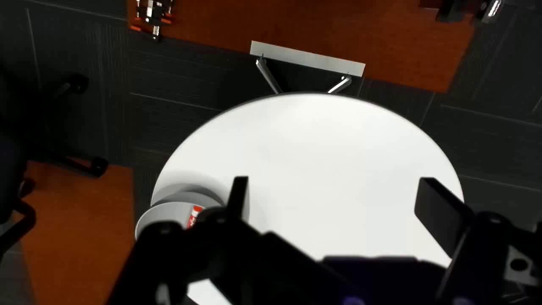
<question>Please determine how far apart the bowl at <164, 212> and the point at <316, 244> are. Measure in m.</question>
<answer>Approximately 0.300m.</answer>
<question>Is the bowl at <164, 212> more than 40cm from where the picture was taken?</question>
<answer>Yes.</answer>
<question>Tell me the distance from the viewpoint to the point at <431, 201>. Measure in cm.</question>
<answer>Somewhere near 14.3cm.</answer>
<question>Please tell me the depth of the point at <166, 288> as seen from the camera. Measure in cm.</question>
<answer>That's 8.4cm.</answer>
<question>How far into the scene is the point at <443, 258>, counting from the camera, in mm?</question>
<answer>627mm or so.</answer>
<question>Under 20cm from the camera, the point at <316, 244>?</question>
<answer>No.</answer>
